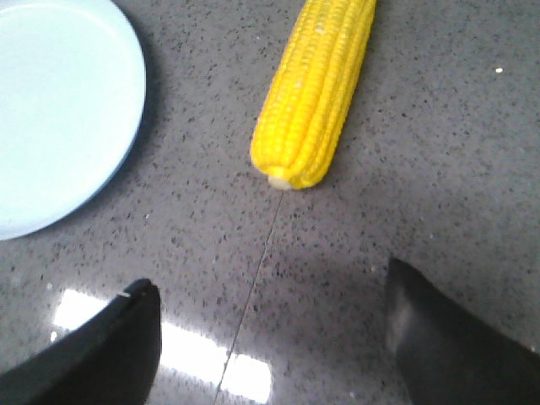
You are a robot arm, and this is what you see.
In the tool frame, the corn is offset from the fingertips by 2 cm right, 3 cm up and 13 cm forward.
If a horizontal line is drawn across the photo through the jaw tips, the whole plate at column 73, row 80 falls above it.
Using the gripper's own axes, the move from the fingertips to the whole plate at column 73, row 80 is 14 cm left, 4 cm up and 20 cm forward.
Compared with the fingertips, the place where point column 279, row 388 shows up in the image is lower.
